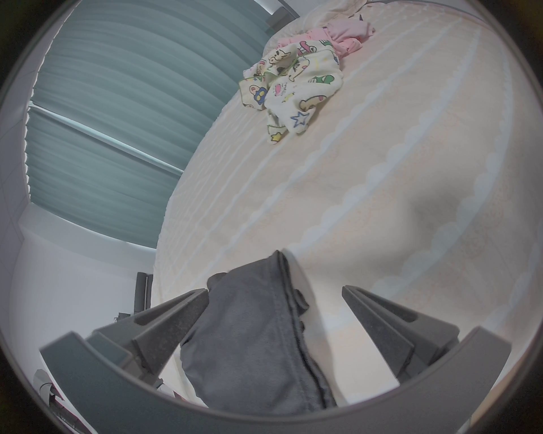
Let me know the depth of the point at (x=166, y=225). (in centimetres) 92 centimetres
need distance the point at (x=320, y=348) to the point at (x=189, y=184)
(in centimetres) 81 centimetres
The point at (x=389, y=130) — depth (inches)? 4 inches
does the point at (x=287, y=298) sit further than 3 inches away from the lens Yes
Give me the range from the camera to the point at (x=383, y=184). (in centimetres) 11 centimetres
